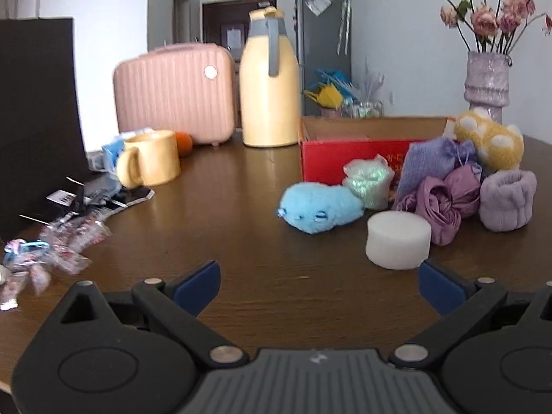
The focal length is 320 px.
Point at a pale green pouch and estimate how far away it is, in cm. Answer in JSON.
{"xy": [369, 181], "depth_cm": 35.9}
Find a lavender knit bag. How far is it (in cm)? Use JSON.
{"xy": [432, 160], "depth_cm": 33.3}
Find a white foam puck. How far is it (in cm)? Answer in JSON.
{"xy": [399, 240], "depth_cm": 26.1}
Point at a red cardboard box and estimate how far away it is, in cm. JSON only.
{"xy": [322, 155], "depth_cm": 43.1}
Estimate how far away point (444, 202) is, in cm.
32.2
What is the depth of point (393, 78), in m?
2.091
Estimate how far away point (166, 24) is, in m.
2.844
